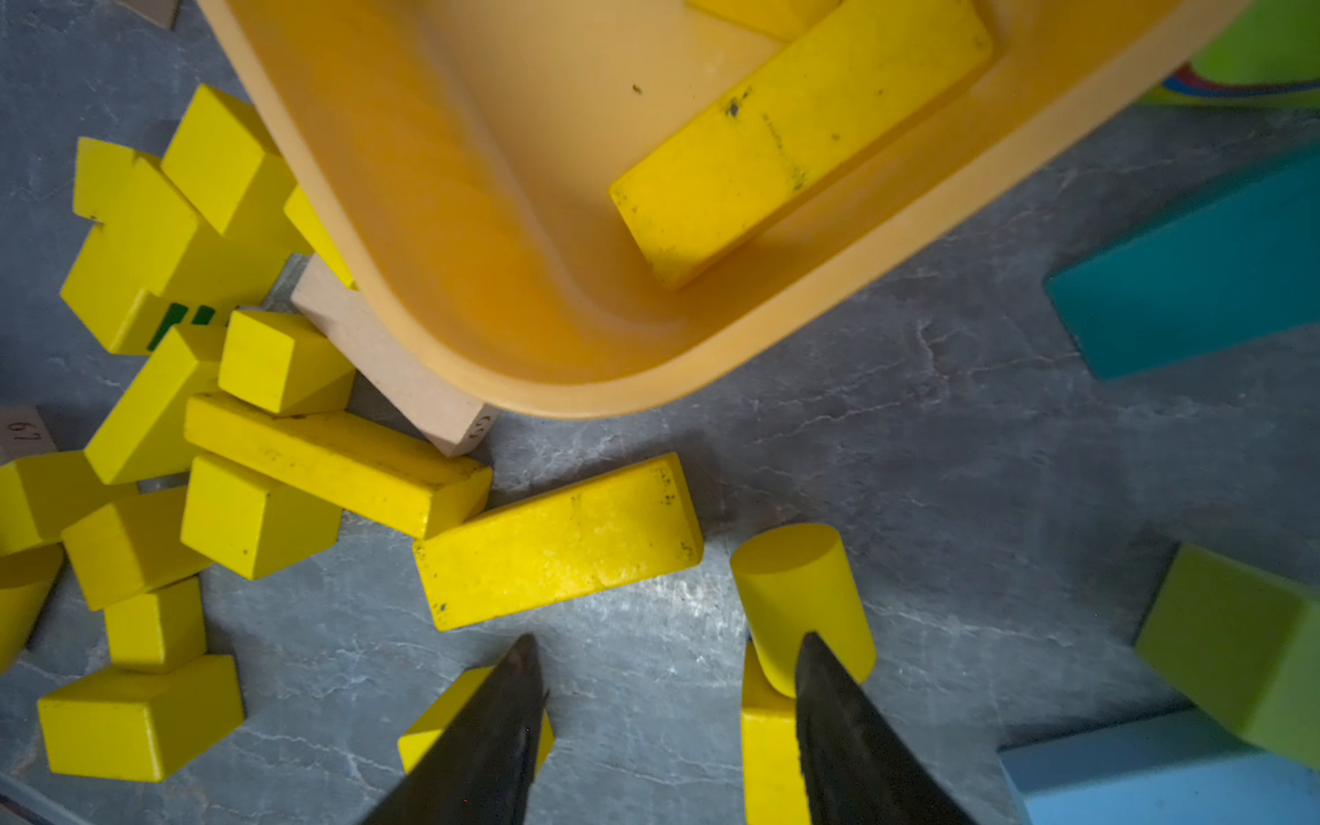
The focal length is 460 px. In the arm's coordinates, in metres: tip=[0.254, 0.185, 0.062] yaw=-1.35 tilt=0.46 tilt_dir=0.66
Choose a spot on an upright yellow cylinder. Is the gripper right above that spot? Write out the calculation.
Upright yellow cylinder: pixel (793, 592)
Spot straight below the gripper: (698, 567)
Error right in the picture ≈ 0.026 m
Error up in the picture ≈ 0.008 m, after correcting for the viewing angle (in raw pixels, the point is below the landing spot)
Picture right, in the arm's axes = (cos(yaw), sin(yaw)) = (cos(-1.35), sin(-1.35)) = (0.219, -0.976)
Picture up, in the arm's axes = (-sin(yaw), cos(yaw)) = (0.976, 0.219)
Move = error right × picture right + error up × picture up = 0.026 × (0.219, -0.976) + 0.008 × (0.976, 0.219) = (0.014, -0.024) m
Goal = tip + move = (0.254, 0.185) + (0.014, -0.024) = (0.268, 0.161) m
Distance to move = √(0.014² + (-0.024)²) = 0.028 m
Lined up (within 0.02 m)? 0.028 ≥ 0.02, so no
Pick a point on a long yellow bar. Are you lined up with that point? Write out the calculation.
Long yellow bar: pixel (557, 543)
Spot straight below the gripper: (698, 567)
Error right in the picture ≈ -0.040 m
Error up in the picture ≈ 0.010 m
Picture right, in the arm's axes = (cos(yaw), sin(yaw)) = (cos(-1.35), sin(-1.35)) = (0.219, -0.976)
Picture up, in the arm's axes = (-sin(yaw), cos(yaw)) = (0.976, 0.219)
Move = error right × picture right + error up × picture up = -0.040 × (0.219, -0.976) + 0.010 × (0.976, 0.219) = (0.001, 0.041) m
Goal = tip + move = (0.254, 0.185) + (0.001, 0.041) = (0.255, 0.226) m
Distance to move = √(0.001² + 0.041²) = 0.041 m
Lined up (within 0.02 m)? 0.041 ≥ 0.02, so no
